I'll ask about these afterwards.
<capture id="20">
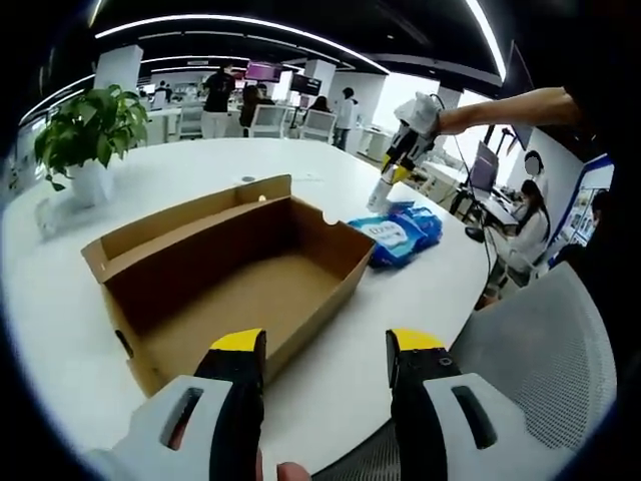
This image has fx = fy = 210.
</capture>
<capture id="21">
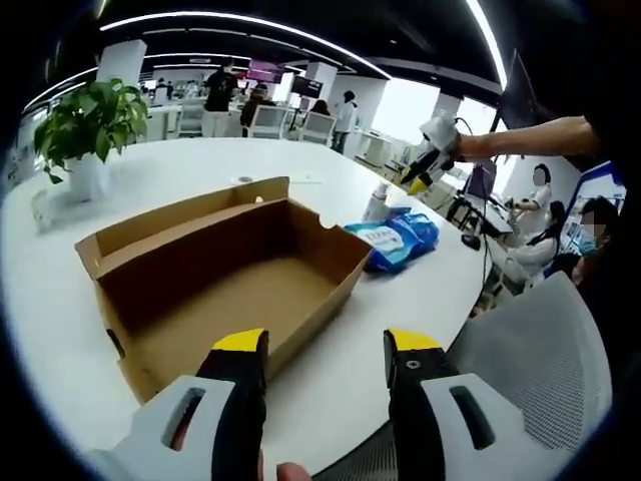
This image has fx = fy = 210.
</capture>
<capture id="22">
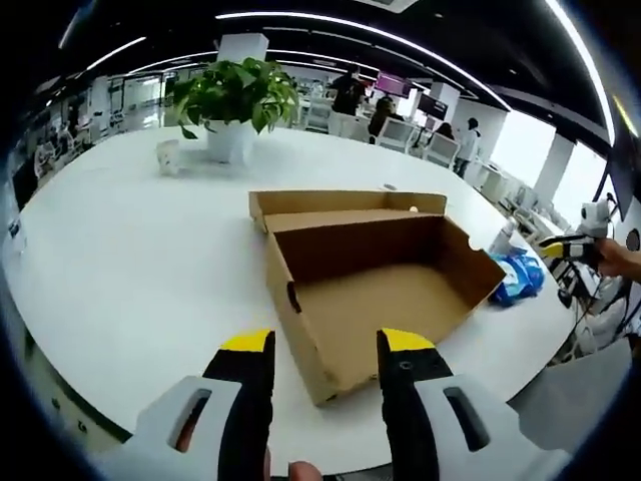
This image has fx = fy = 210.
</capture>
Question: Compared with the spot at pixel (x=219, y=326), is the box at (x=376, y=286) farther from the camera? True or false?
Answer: True.

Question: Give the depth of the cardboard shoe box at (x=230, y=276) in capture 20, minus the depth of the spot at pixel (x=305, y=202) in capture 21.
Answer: -25.5 cm.

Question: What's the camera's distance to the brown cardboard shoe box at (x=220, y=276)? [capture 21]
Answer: 26.3 cm.

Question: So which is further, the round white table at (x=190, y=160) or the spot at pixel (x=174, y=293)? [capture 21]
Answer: The round white table at (x=190, y=160).

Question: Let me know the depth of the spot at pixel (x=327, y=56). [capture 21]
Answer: 419.6 cm.

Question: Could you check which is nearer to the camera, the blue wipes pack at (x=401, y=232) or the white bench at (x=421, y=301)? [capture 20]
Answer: The white bench.

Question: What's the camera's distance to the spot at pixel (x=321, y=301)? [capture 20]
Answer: 27.9 cm.

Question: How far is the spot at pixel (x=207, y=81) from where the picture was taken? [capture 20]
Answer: 180.9 cm.

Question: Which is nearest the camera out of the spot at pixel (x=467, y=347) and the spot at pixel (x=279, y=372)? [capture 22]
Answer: The spot at pixel (x=279, y=372).

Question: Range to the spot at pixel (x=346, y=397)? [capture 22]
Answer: 16.5 cm.

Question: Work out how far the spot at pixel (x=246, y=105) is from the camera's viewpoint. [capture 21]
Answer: 214.0 cm.

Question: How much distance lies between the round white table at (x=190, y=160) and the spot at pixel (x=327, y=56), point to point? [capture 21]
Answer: 596.8 cm.

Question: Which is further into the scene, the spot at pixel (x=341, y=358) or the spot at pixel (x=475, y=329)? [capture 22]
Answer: The spot at pixel (x=475, y=329).

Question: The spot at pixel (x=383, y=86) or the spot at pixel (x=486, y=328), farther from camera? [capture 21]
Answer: The spot at pixel (x=383, y=86).

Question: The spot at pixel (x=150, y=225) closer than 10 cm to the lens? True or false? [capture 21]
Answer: False.

